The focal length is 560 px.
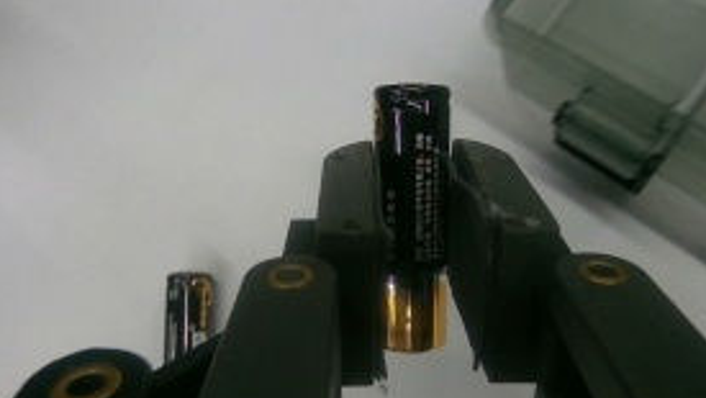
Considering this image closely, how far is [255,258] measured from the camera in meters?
0.178

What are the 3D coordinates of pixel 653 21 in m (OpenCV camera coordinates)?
(0.086, -0.051, 0.156)

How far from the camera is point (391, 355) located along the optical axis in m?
0.158

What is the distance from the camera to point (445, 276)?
9.7 cm

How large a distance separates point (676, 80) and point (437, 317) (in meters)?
0.106

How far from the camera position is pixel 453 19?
0.177 m

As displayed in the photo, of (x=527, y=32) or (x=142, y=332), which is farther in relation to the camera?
(x=142, y=332)

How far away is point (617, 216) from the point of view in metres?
0.148

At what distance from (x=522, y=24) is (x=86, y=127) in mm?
163

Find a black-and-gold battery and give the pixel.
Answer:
[412, 204]

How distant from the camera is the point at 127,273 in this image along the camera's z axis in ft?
0.629

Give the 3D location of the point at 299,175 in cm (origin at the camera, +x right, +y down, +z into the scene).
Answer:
(-1.7, -0.7, 18.0)

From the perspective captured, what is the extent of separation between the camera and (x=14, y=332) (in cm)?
20.0

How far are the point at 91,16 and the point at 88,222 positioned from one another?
0.086m

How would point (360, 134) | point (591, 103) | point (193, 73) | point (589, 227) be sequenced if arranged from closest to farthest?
point (591, 103) < point (589, 227) < point (360, 134) < point (193, 73)

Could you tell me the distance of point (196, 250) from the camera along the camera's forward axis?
18.5cm

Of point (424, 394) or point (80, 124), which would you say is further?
point (80, 124)
